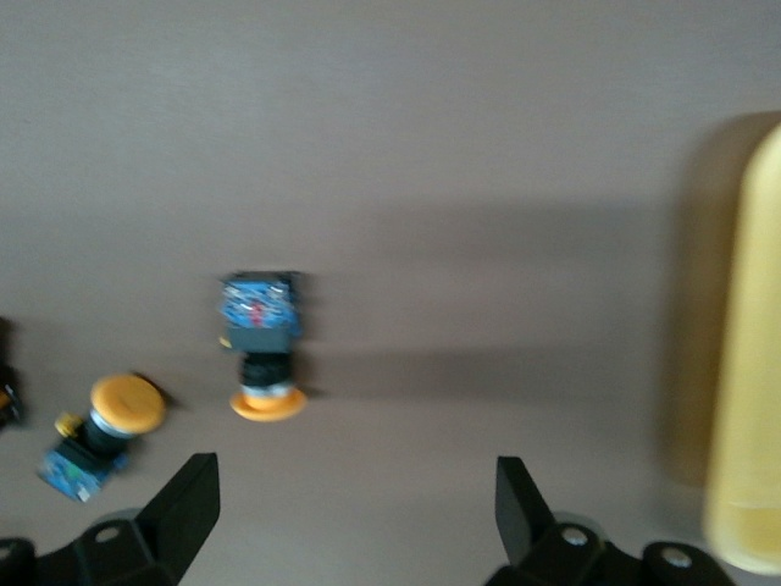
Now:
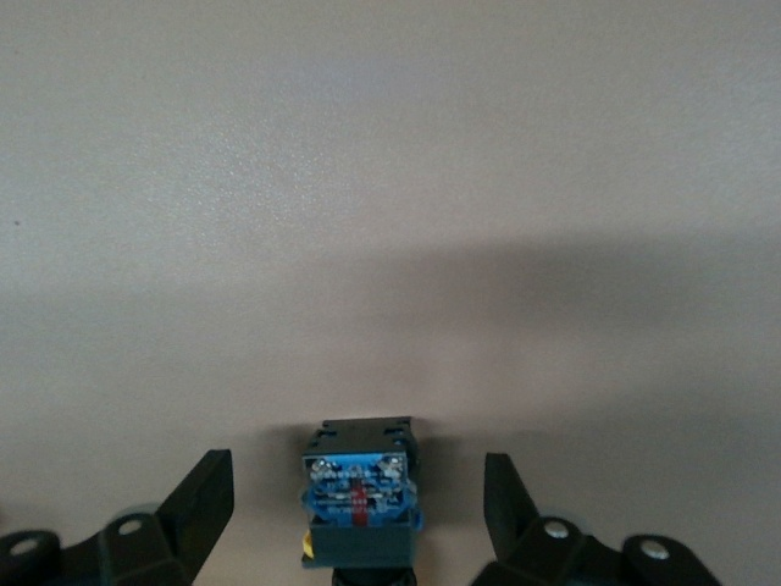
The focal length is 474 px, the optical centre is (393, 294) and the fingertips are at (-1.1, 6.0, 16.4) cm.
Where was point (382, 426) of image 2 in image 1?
[275, 274]
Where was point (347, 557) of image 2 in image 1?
[249, 345]
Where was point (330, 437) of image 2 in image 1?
[241, 277]
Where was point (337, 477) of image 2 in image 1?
[242, 297]
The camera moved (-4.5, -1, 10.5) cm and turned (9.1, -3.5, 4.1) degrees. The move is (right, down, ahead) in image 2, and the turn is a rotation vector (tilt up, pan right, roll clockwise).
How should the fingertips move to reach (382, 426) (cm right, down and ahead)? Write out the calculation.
In image 1: (275, 274)
Lens distortion: small
Corrected for the turn = (275, 274) rotated by (-9.1, 3.5, -4.1) degrees = (306, 357)
Shift in x = 306 - 382 = -76 px
Pixels from centre = 306 - 393 = -87 px
Depth = (focal length * move right - pixels from centre * move ahead) / shift = (474 * (-4.5) - (-87) * 10.5) / (-76) = (-2133 - (-913.5)) / (-76) = -1219.5 / (-76) = 16.0 cm
Right of the camera = (x - centre x) * depth / focal length = (382 - 393) * 16.0 / 474 = -0.4 cm
Down from the camera = (y - centre y) * depth / focal length = (426 - 294) * 16.0 / 474 = 4.5 cm
Offset = (right, down, depth) - fingertips = (-0.4, 4.5, 16.0) - (-1.1, 6.0, 16.4) = (0.7, -1.5, -0.4) cm
Between the fingers? maybe
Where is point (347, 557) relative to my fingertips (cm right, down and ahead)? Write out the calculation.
In image 1: (249, 345)
Lens distortion: small
Corrected for the turn = (249, 345) rotated by (-9.1, 3.5, -4.1) degrees = (283, 431)
Shift in y = 431 - 557 = -126 px
Pixels from centre = 431 - 294 = 137 px
Depth = (focal length * move down - pixels from centre * move ahead) / shift = (474 * (-1) - 137 * 10.5) / (-126) = (-474 - 1438.5) / (-126) = -1912.5 / (-126) = 15.2 cm
Right of the camera = (x - centre x) * depth / focal length = (347 - 393) * 15.2 / 474 = -1.5 cm
Down from the camera = (y - centre y) * depth / focal length = (557 - 294) * 15.2 / 474 = 8.4 cm
Offset = (right, down, depth) - fingertips = (-1.5, 8.4, 15.2) - (-1.1, 6.0, 16.4) = (-0.4, 2.4, -1.2) cm
Between the fingers? no
